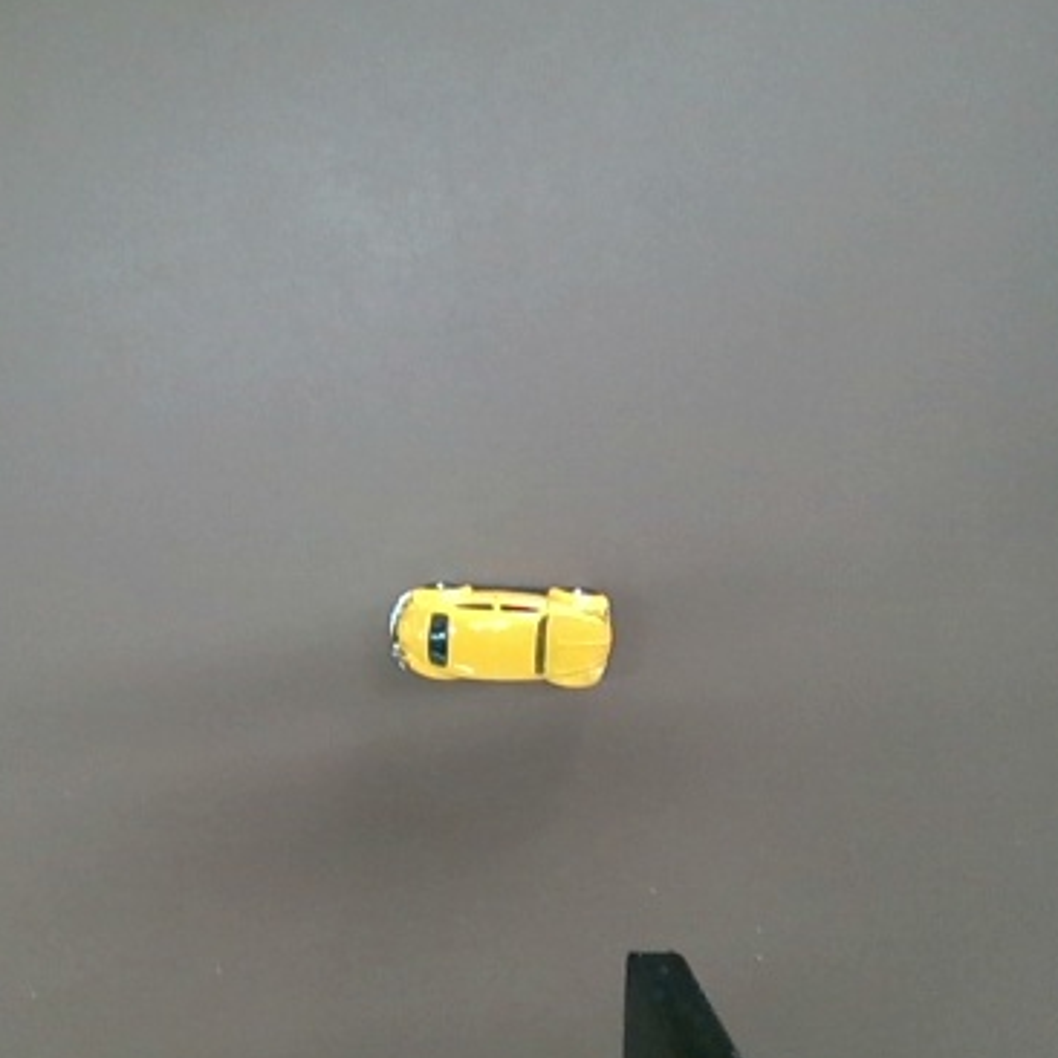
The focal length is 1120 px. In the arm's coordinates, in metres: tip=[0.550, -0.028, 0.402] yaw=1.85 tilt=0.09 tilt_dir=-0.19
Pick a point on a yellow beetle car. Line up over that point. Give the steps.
Yellow beetle car: at (455, 628)
Going straight down, the gripper lands at: (382, 540)
Gap right in the picture ≈ 0.036 m
Gap up in the picture ≈ -0.038 m
Picture right, in the arm's axes = (cos(yaw), sin(yaw)) = (cos(1.85), sin(1.85)) = (-0.276, 0.961)
Picture up, in the arm's axes = (-sin(yaw), cos(yaw)) = (-0.961, -0.276)
Move = gap right × picture right + gap up × picture up = 0.036 × (-0.276, 0.961) + (-0.038) × (-0.961, -0.276) = (0.027, 0.045) m
Target = tip + move = (0.550, -0.028) + (0.027, 0.045) = (0.577, 0.017) m
Length of the move = √(0.027² + 0.045²) = 0.052 m
Lined up before the move (within 0.02 m)? 0.052 ≥ 0.02, so no
